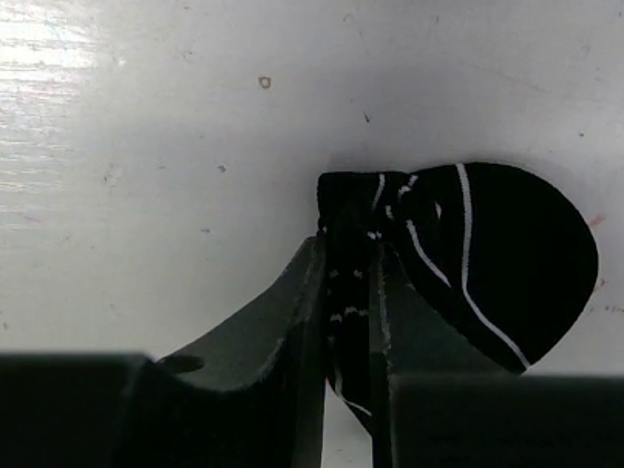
* **lateral gap from the fingertips to the black sock near column 490, row 247 (centimetres; positive means right):** +4
* **remaining stroke from the jaw tips to the black sock near column 490, row 247 (centimetres):** 1
